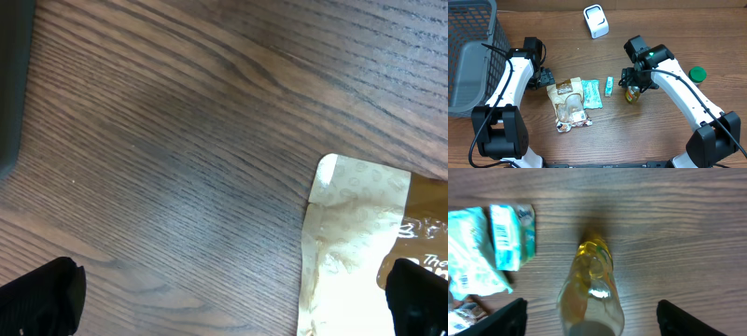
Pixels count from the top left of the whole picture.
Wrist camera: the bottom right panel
[request] Moving forward 0.1 m along where it's aimed, does the hand stay short of the small teal box at x=506, y=238?
A. No
B. Yes
[reply] A
[request] Gripper frame: the small teal box at x=506, y=238's up/down offset from the tool axis?
[reply] Up: 0.017 m.
[request] Side offset from my fingertips to the small teal box at x=506, y=238?
A. right: 0.097 m
B. left: 0.097 m
[reply] B
